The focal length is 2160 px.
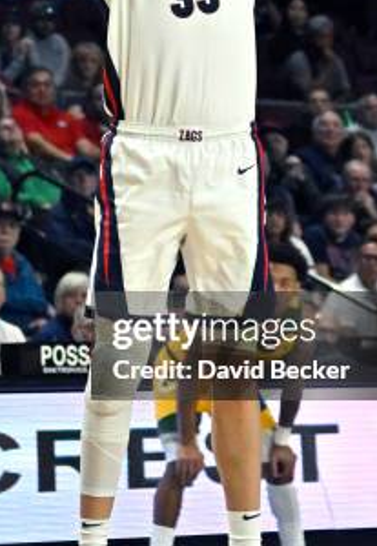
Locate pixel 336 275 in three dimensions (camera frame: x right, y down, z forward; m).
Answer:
(1.04, 0.02, 15.21)

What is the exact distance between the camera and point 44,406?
35.8 feet

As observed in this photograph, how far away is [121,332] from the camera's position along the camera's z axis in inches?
277

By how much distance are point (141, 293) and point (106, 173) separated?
1.35 ft

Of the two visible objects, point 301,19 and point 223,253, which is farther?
point 301,19

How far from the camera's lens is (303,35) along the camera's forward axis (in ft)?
60.1

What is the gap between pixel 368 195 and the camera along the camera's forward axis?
16.1 m

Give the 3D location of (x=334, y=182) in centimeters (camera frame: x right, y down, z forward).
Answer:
(110, -68, 1630)

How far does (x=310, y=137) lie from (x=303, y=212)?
1.34m

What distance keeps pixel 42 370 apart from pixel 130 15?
13.6ft

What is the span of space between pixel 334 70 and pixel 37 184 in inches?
166

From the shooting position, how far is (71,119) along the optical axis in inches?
612

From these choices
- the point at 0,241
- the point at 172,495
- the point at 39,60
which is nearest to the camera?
the point at 172,495

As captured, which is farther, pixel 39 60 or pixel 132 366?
pixel 39 60

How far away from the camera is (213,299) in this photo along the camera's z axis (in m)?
7.18

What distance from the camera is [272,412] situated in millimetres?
11230

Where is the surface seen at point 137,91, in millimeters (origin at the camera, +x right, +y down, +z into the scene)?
(-168, -596, 7094)

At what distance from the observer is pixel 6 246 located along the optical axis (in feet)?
44.3

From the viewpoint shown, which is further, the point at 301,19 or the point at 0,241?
the point at 301,19

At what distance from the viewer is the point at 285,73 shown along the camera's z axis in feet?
58.9

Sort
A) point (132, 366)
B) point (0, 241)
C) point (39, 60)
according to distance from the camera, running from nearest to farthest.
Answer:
point (132, 366) < point (0, 241) < point (39, 60)

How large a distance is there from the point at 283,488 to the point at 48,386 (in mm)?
1292

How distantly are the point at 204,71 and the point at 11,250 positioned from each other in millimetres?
6608
